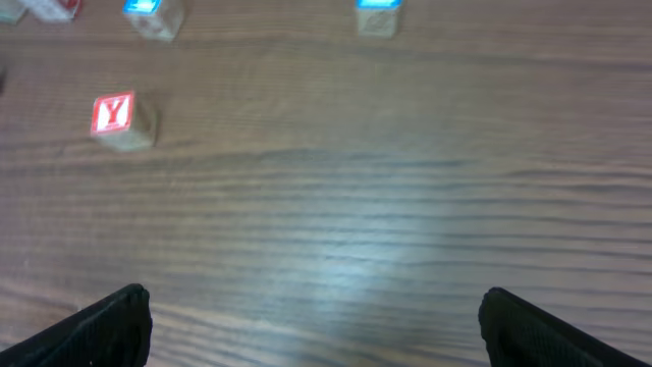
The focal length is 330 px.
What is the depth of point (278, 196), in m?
0.229
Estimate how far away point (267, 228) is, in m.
0.223
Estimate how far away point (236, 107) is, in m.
0.256
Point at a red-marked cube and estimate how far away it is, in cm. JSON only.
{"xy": [123, 125], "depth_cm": 22.8}
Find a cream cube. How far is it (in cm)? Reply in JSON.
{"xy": [155, 15], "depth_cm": 26.3}
